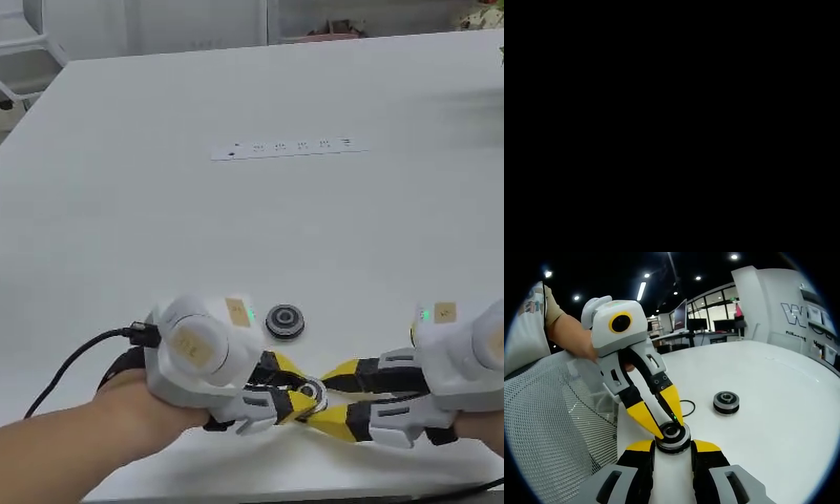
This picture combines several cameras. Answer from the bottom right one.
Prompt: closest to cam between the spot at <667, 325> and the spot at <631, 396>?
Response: The spot at <631, 396>

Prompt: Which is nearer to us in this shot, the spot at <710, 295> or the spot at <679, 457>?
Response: The spot at <679, 457>

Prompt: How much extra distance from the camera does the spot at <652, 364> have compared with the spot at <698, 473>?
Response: Around 7.6 centimeters

